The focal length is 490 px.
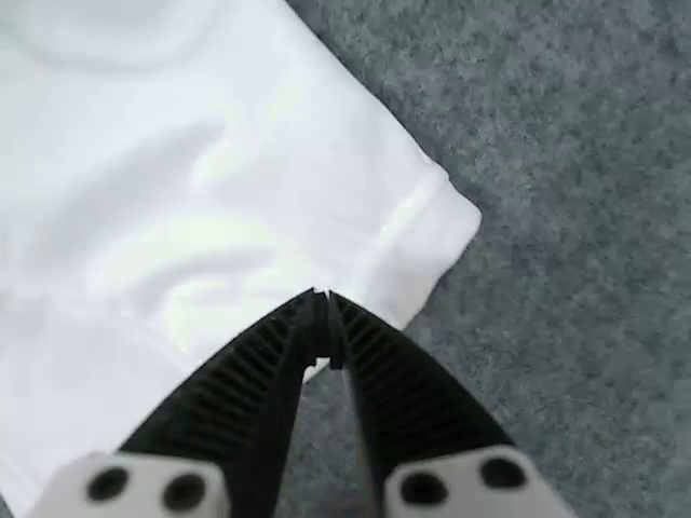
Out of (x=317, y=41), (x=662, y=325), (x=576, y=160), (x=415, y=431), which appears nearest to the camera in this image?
(x=415, y=431)

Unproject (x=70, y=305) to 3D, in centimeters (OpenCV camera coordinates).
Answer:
(-10.4, 2.1, 18.9)

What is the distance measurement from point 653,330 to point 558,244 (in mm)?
71

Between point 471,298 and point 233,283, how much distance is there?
0.336ft

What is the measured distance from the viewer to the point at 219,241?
0.19 m

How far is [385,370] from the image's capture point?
100 mm

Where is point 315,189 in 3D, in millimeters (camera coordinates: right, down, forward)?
(-10, -25, 193)

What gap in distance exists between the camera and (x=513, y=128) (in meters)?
0.20

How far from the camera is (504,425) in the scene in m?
0.23

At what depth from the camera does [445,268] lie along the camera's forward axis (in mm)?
210

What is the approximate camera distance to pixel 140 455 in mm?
79

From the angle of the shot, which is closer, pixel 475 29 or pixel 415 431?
pixel 415 431

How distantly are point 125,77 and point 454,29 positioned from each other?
122mm

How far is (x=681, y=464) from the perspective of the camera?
0.851 feet

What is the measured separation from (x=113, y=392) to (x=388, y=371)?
0.15 meters

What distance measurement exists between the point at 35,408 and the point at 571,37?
26.1 centimetres

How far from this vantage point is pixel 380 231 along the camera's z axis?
20.1 centimetres

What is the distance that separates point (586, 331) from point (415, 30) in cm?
15.5

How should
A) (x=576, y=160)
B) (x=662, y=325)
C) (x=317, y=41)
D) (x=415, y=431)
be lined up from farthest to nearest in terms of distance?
(x=662, y=325) > (x=576, y=160) > (x=317, y=41) > (x=415, y=431)

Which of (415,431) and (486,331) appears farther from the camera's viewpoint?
(486,331)

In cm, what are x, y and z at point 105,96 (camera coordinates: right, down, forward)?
(-8.3, -5.5, 17.3)

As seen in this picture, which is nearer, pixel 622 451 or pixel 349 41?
pixel 349 41

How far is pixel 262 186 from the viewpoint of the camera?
0.621 feet
